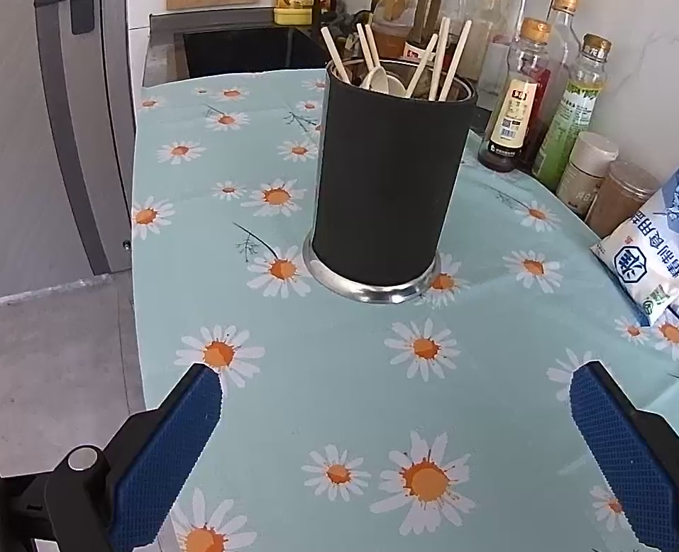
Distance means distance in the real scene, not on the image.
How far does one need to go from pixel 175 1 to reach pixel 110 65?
0.257m

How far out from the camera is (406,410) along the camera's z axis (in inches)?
10.93

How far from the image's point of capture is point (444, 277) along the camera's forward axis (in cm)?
37.5

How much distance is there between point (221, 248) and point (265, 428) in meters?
0.175

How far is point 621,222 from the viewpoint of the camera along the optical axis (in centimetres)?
40.0

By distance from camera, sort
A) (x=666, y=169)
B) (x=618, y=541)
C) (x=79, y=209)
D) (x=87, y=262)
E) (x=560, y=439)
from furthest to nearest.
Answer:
1. (x=87, y=262)
2. (x=79, y=209)
3. (x=666, y=169)
4. (x=560, y=439)
5. (x=618, y=541)

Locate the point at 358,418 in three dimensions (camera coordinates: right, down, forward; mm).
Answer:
(11, 91, 272)

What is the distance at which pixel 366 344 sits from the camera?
0.316 meters

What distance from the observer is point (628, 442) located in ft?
0.241

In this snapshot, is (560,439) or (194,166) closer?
(560,439)

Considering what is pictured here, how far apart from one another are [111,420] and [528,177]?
1239 mm

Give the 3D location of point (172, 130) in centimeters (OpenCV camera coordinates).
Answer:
(-23.0, -18.8, 53.7)

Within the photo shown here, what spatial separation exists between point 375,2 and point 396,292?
0.690m

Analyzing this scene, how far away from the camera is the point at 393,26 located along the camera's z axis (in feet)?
2.187

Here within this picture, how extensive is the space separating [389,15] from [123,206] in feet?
3.487

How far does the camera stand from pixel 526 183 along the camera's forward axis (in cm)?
50.4

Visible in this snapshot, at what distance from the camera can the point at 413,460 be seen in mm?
251

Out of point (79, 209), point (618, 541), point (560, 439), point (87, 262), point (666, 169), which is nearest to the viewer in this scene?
point (618, 541)

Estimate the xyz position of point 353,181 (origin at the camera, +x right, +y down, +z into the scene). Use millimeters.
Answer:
(9, -63, 289)

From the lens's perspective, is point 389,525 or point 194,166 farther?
point 194,166

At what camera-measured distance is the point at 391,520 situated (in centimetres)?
22.2

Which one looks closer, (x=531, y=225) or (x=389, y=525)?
(x=389, y=525)

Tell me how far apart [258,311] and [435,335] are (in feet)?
0.446
